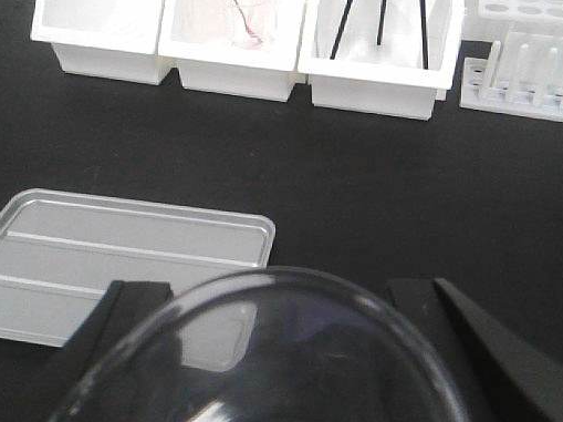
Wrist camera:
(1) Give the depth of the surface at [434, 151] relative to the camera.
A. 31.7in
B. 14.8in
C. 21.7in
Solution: C
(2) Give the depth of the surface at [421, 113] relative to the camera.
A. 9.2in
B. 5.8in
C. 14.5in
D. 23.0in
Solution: D
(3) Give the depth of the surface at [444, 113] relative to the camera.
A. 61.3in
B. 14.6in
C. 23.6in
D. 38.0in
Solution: C
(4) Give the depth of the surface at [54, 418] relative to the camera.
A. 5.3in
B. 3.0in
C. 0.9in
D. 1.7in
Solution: B
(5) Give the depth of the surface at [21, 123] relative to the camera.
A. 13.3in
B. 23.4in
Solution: B
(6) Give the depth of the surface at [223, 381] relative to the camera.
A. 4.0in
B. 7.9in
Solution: A
